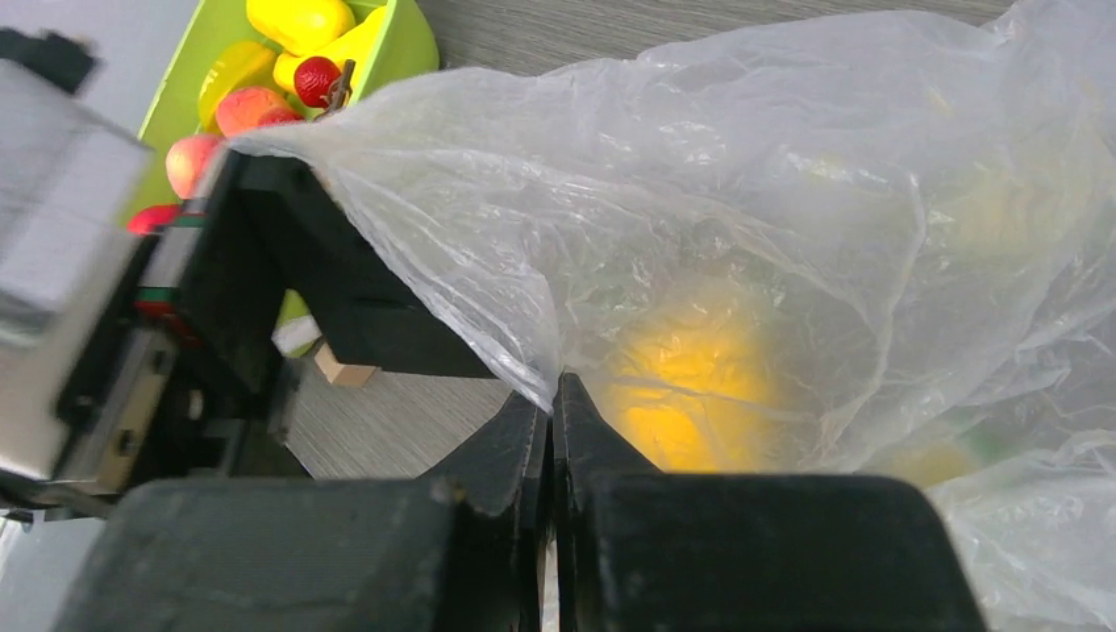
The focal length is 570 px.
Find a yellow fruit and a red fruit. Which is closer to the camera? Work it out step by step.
Yellow fruit: at (292, 32), depth ≈ 49.5 cm
Red fruit: at (315, 73), depth ≈ 43.5 cm
Compare the depths: 43.5 < 49.5
Closer: red fruit
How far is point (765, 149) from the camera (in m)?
0.225
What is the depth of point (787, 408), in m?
0.233
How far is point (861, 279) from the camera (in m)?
0.234
